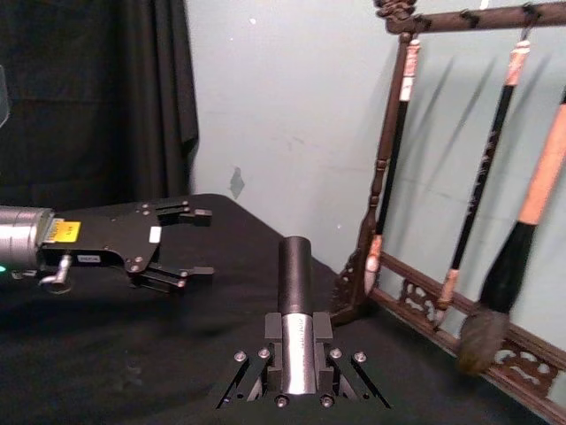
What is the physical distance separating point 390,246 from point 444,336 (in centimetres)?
14.0

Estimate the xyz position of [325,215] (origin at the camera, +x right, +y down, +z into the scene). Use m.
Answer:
(0.071, 0.005, 0.552)

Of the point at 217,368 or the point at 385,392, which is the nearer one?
the point at 385,392

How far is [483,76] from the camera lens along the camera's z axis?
325mm

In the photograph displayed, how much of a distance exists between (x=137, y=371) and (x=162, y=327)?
6.6cm

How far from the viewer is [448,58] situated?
0.348m

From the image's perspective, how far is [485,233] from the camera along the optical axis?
346mm

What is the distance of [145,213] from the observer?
346mm

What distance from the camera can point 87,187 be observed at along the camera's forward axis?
0.878m

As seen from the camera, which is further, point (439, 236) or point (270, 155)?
point (270, 155)

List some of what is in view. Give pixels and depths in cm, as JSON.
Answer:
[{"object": "black cap", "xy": [294, 266], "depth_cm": 17.6}]

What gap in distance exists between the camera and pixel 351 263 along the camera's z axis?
0.397m

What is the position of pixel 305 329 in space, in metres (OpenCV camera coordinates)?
(0.011, 0.053, 0.157)

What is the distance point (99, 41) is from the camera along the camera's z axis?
79.3cm

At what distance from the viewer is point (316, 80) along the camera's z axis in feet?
1.718

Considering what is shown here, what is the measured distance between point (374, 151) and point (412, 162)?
0.201 ft

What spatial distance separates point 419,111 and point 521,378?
273 mm

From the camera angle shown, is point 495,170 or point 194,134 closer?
point 495,170
